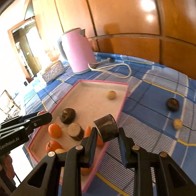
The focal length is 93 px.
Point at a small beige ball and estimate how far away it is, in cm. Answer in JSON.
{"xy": [177, 124], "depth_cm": 16.6}
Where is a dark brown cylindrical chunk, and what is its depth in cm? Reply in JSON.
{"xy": [107, 129], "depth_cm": 10.9}
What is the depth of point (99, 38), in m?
0.462
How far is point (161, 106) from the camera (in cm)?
23.0
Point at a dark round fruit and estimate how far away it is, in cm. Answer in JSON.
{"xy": [172, 104], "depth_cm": 20.4}
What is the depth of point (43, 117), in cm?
12.8
